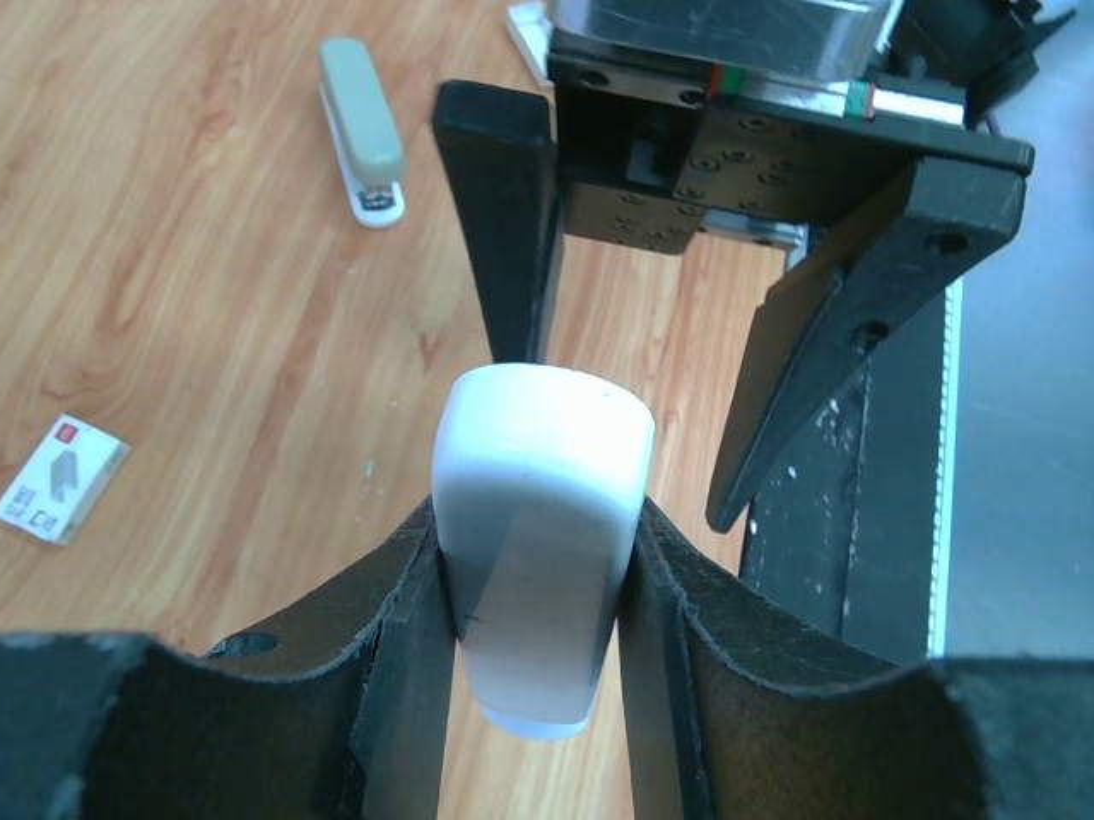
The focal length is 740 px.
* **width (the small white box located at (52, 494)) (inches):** 1.4
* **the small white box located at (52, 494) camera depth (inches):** 13.2
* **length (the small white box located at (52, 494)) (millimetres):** 53
